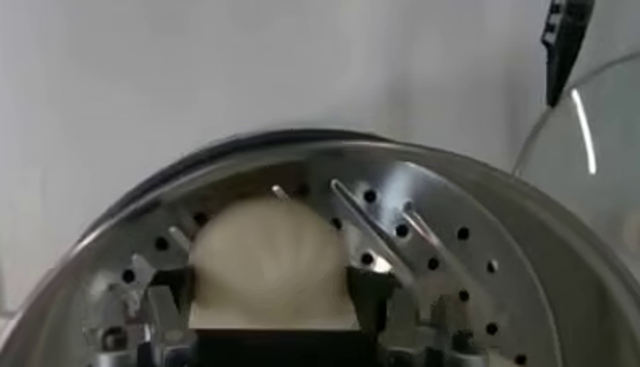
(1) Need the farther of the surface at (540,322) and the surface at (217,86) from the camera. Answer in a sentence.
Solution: Between the surface at (540,322) and the surface at (217,86), the more distant from the lens is the surface at (217,86).
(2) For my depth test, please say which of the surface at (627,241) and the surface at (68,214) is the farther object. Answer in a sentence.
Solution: Depth comparison of the surface at (627,241) and the surface at (68,214): the farther is the surface at (627,241).
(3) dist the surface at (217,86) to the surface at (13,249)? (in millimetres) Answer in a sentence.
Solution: The distance of the surface at (217,86) from the surface at (13,249) is about 194 millimetres.
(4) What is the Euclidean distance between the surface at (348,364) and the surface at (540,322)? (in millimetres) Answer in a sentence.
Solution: As the crow flies, the surface at (348,364) to the surface at (540,322) is 180 millimetres.
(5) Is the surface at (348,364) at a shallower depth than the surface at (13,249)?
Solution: yes
